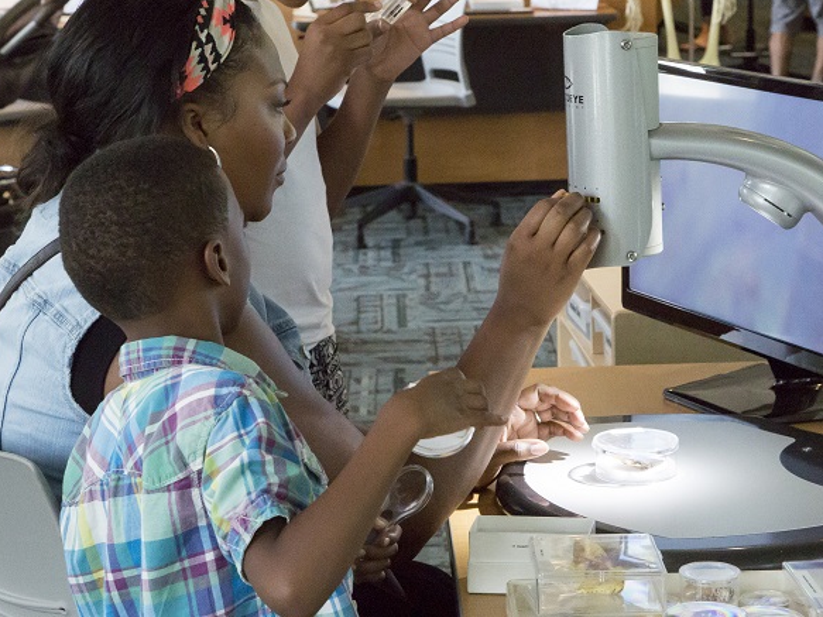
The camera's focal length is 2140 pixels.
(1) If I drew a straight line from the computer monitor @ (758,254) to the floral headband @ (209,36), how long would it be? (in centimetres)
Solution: around 71.3 centimetres
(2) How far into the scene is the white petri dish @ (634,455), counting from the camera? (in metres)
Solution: around 2.297 metres
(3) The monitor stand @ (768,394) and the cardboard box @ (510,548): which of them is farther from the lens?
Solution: the monitor stand
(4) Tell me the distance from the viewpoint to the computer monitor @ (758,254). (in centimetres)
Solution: around 255.8 centimetres
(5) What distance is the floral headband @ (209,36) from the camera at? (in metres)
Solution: around 2.289 metres
